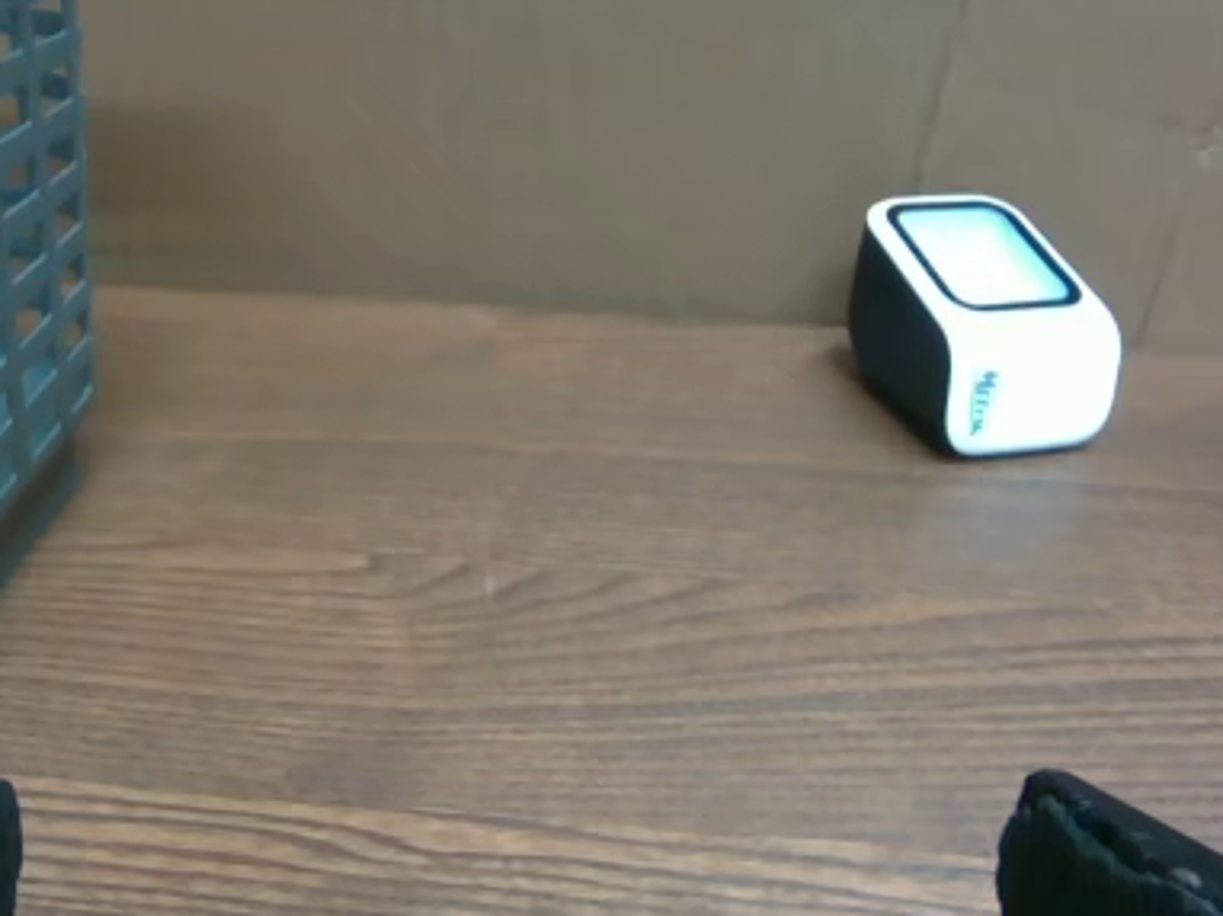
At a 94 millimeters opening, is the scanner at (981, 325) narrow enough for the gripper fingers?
no
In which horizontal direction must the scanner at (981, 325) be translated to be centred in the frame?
left
